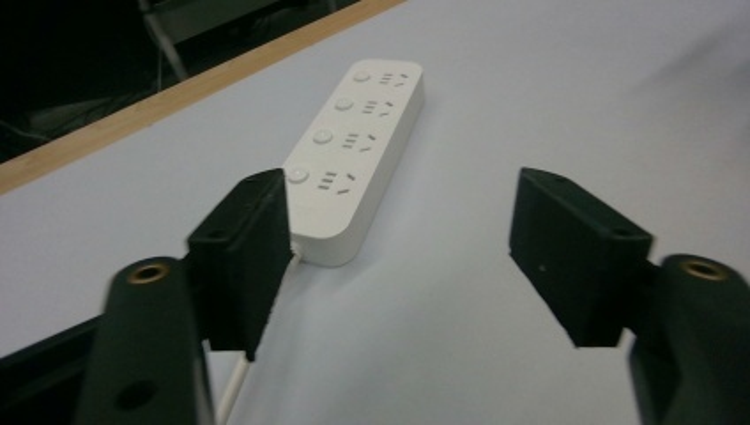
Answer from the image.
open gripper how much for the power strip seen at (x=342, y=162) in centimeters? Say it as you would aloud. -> Seven centimetres
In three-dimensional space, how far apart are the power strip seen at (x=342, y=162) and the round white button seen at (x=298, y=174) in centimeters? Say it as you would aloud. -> Three centimetres
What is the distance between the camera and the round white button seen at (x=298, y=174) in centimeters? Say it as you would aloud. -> Twenty-six centimetres
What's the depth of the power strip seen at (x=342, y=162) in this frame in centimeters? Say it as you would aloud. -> Twenty-seven centimetres
